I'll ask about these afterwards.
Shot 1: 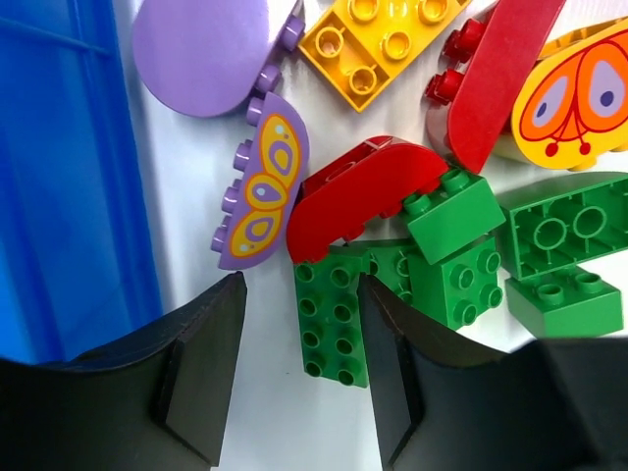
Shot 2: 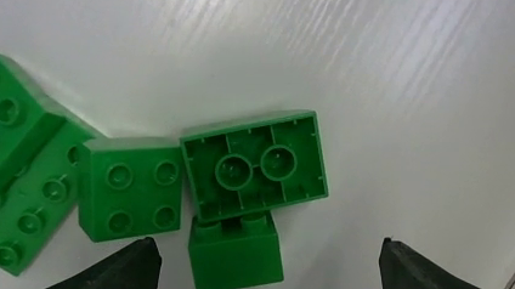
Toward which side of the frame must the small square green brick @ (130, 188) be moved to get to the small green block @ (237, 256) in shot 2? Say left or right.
Right

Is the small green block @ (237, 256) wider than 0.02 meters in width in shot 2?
Yes

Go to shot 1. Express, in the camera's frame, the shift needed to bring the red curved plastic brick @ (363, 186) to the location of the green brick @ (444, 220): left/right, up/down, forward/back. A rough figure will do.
Right by 0.03 meters / down by 0.01 meters / forward by 0.00 meters

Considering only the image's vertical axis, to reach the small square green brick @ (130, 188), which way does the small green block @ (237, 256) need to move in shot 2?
Up

